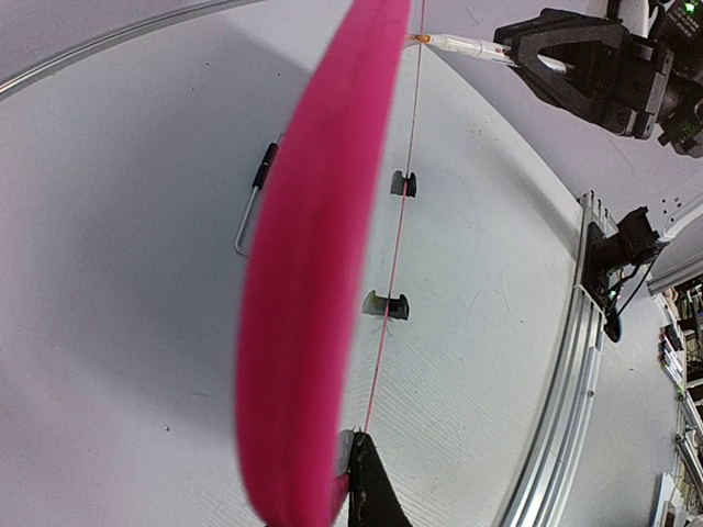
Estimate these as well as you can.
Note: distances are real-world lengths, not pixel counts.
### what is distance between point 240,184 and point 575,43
~30.7 cm.

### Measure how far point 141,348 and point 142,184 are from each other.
~14.9 cm.

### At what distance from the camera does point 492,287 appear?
~44.7 cm.

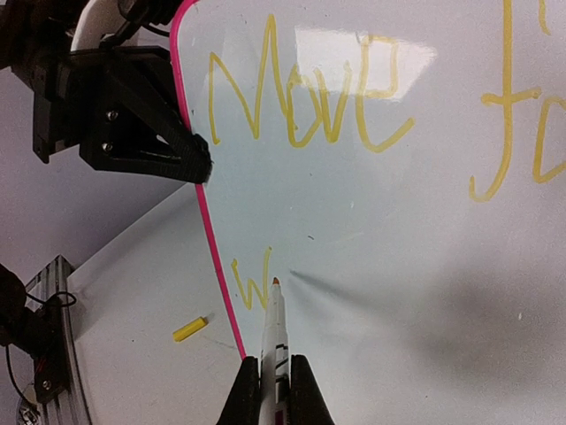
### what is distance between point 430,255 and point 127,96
~16.3 cm.

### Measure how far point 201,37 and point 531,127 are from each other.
~14.6 cm.

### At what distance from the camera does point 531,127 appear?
~7.4 cm.

